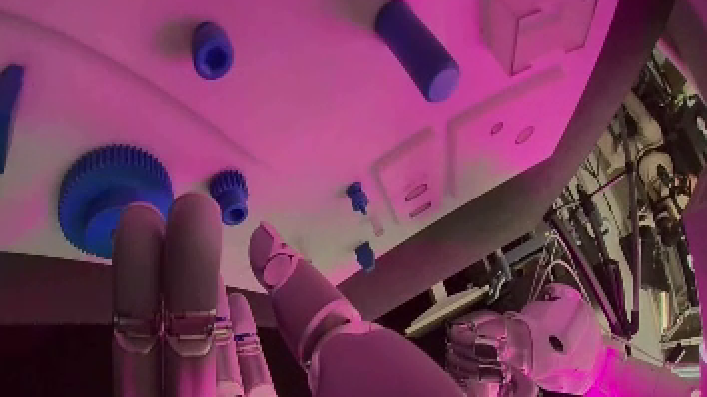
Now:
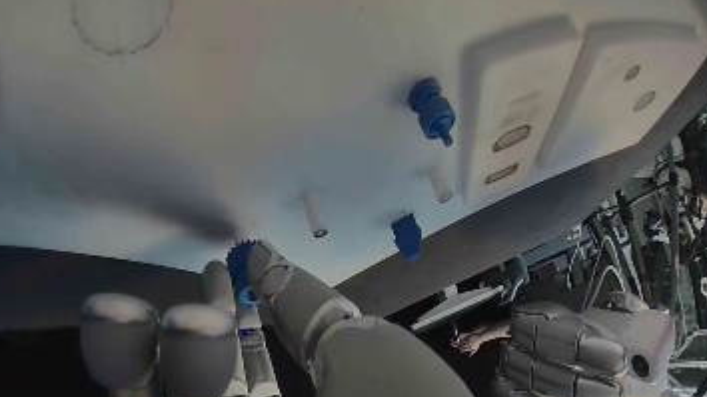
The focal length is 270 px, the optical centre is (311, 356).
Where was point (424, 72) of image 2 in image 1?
[350, 180]
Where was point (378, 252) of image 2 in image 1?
[349, 269]
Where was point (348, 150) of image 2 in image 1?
[318, 220]
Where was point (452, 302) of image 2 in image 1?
[443, 304]
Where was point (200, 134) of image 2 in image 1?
[247, 224]
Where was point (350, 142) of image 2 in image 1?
[318, 216]
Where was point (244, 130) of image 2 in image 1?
[267, 221]
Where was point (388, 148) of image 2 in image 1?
[340, 214]
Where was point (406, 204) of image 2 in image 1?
[361, 237]
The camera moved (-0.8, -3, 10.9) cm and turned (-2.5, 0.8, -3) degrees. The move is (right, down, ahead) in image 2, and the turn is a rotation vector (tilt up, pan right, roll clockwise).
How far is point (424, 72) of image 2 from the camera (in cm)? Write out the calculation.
Match in image 1: (350, 180)
Lens distortion: too large to triangulate
Depth by eye ~ 7.2 cm
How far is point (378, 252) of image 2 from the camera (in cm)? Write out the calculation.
Match in image 1: (349, 269)
Lens distortion: too large to triangulate
Depth by eye ~ 22.9 cm
